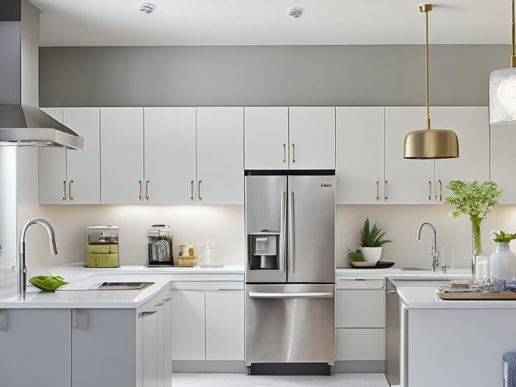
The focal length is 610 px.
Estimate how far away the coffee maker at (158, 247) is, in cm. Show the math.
Opposite edges: (160, 224), (160, 266)
Real size ≈ 37.0 cm
Apparent size = 266 - 224 = 42 px
Distance = focal length × real size / apparent size = 610 × 37.0 / 42 = 537.4 cm
